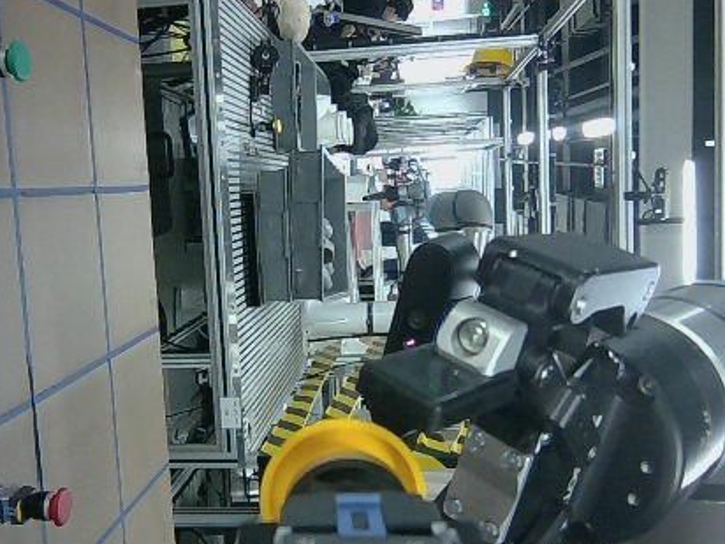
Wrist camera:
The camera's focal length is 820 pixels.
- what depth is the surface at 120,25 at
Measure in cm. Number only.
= 124
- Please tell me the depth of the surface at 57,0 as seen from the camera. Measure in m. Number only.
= 1.01
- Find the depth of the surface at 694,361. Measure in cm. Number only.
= 29
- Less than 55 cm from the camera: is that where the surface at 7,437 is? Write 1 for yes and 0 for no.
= 0
